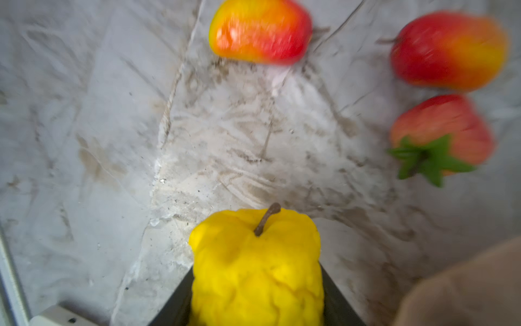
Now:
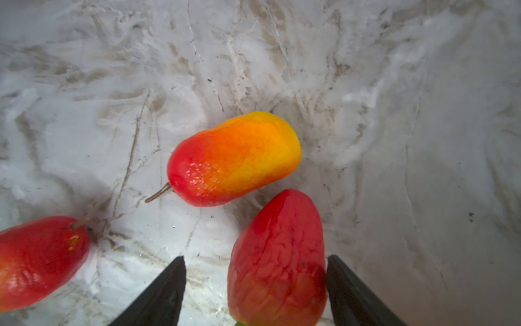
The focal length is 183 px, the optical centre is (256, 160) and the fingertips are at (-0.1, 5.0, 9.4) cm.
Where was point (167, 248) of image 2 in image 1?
[340, 97]
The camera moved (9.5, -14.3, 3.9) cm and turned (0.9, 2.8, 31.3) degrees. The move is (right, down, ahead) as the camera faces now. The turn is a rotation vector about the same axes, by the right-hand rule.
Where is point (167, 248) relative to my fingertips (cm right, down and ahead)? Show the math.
Same point in image 1: (340, 97)
Lens distortion: small
Without the rotation = (340, 97) rotated by (-0.9, -2.8, -31.3) degrees = (287, 70)
Disparity in y = 70 - 248 = -178 px
Pixels from centre = 70 - 160 = -90 px
Depth = (focal length * move down - pixels from centre * move ahead) / disparity = (183 * (-14.3) - (-90) * 3.9) / (-178) = (-2616.9 - (-351)) / (-178) = -2265.9 / (-178) = 12.7 cm
Right of the camera ~ -6.3 cm
Down from the camera ~ 5.8 cm
Offset = (right, down, depth) - fingertips = (-6.3, 5.8, 12.7) - (-0.1, 5.0, 9.4) = (-6.2, 0.8, 3.3) cm
Between the fingers? no
